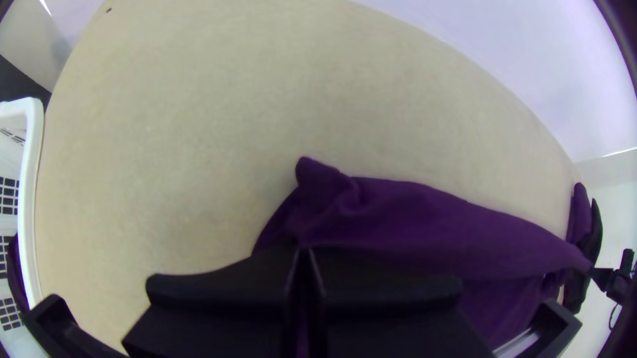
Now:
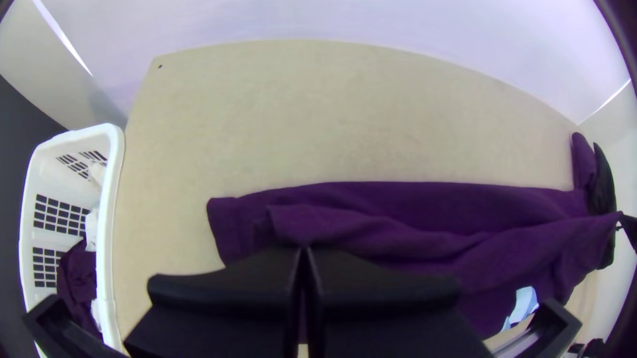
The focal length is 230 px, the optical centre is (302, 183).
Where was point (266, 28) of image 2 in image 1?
out of view
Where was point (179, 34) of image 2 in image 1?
out of view
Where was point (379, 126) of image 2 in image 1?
[425, 162]
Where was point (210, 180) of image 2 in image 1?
[146, 224]
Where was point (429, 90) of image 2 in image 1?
[482, 115]
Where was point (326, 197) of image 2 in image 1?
hidden
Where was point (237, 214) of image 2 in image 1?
hidden
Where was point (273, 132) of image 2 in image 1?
[259, 148]
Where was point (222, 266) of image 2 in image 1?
hidden
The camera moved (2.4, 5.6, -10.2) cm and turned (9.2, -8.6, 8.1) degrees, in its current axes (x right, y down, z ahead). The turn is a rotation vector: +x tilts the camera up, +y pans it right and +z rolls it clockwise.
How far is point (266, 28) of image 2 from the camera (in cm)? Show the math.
In image 1: out of view, so can't triangulate
Depth: about 36.0 cm
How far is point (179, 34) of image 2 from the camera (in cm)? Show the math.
In image 1: out of view, so can't triangulate
Depth: about 34.6 cm
